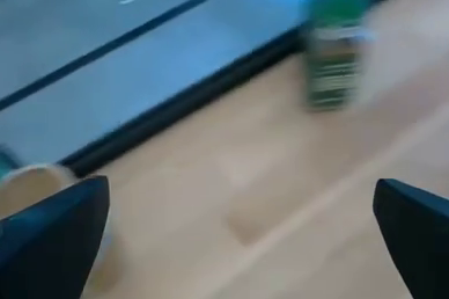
The side of the gripper that the green-lidded jar at (339, 6) is on is the right.
The fingertips would come level with the green-lidded jar at (339, 6) after a forward move of 22.4 centimetres.
In the gripper's frame, the green-lidded jar at (339, 6) sits relative to its pointing line, up or down, at 4.7 centimetres up.
